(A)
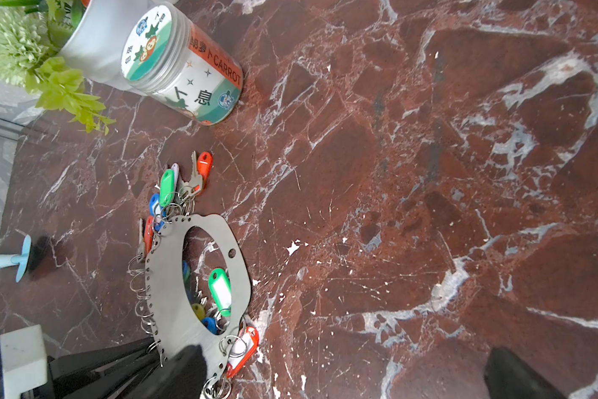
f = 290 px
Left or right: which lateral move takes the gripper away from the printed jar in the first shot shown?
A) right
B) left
A) right
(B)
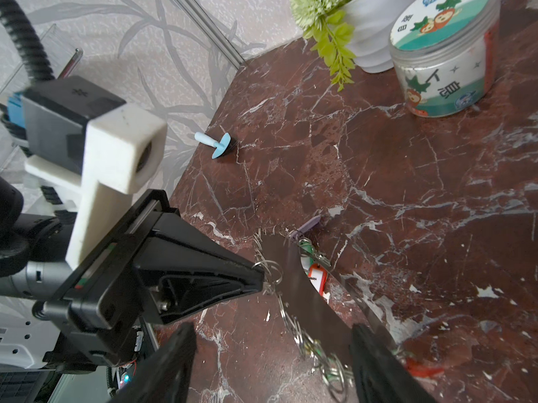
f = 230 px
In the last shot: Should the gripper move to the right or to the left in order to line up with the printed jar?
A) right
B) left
A) right
